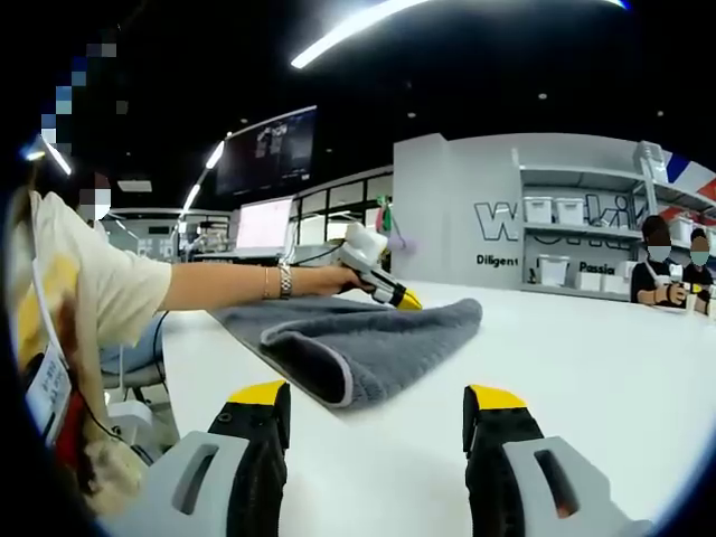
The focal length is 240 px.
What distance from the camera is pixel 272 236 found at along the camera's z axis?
93.9cm

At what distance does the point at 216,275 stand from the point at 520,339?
1.660 ft

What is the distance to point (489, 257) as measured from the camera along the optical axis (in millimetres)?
2551

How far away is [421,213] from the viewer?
2.915 m

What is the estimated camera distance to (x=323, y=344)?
0.901 ft

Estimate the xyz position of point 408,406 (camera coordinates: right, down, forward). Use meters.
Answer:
(0.030, 0.103, 0.173)

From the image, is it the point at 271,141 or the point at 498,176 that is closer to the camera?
the point at 271,141

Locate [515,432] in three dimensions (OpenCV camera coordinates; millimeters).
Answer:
(52, 56, 61)

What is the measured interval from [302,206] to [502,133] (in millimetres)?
4733

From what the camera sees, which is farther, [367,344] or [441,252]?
[441,252]

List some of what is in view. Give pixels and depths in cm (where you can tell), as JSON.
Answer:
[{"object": "white table", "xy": [604, 369]}, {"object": "gray towel", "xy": [364, 341], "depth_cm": 28.4}]

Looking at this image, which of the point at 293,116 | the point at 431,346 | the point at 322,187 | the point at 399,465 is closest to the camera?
the point at 399,465

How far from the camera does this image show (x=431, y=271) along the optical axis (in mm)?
2908

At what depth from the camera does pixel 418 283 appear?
1.194 meters

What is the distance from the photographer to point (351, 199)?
4.604 metres

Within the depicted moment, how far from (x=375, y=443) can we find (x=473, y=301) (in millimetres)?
330

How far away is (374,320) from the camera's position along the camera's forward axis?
333mm

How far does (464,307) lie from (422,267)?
103.22 inches
